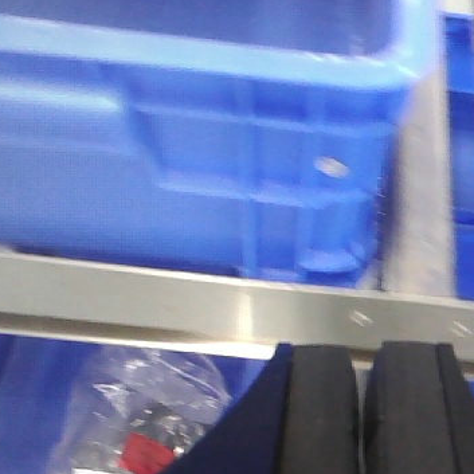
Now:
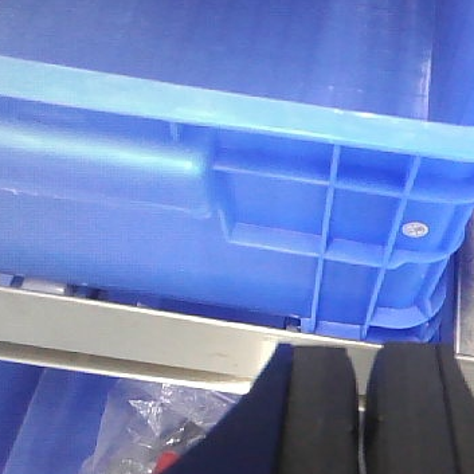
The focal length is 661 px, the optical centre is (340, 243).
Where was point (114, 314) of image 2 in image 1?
[60, 270]
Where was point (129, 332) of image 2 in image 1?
[76, 289]
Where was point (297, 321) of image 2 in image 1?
[237, 270]
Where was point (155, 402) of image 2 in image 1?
[120, 384]
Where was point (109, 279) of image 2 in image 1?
[53, 236]
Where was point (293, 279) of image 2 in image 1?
[225, 224]
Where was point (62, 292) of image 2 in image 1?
[10, 251]
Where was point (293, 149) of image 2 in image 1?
[206, 87]
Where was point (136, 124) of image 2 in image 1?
[56, 66]
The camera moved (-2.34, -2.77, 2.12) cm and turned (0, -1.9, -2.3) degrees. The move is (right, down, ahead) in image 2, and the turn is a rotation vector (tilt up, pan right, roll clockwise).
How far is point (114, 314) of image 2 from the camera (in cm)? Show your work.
Match in image 1: (60, 270)
Lens distortion: small
Corrected for the turn = (60, 270) rotated by (0, 1.9, 2.3) degrees = (85, 259)
Disparity in y = 259 - 314 = -55 px
Pixels from centre = 259 - 243 = 16 px
Depth = (focal length × move down - pixels from centre × move ahead) / disparity = (661 × (-2.77) - 16 × 2.12) / (-55) = (-1830.97 - 33.92) / (-55) = -1864.89 / (-55) = 33.9 cm
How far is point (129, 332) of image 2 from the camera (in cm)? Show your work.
Match in image 1: (76, 289)
Lens distortion: small
Corrected for the turn = (76, 289) rotated by (0, 1.9, 2.3) degrees = (99, 278)
Disparity in y = 278 - 332 = -54 px
Pixels from centre = 278 - 243 = 35 px
Depth = (focal length × move down - pixels from centre × move ahead) / disparity = (661 × (-2.77) - 35 × 2.12) / (-54) = (-1830.97 - 74.2) / (-54) = -1905.17 / (-54) = 35.3 cm
